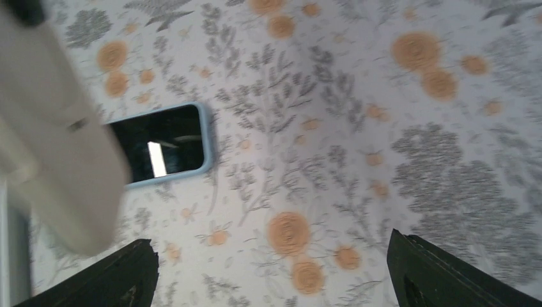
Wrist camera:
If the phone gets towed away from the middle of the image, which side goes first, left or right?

Left.

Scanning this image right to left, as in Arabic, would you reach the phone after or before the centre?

After.

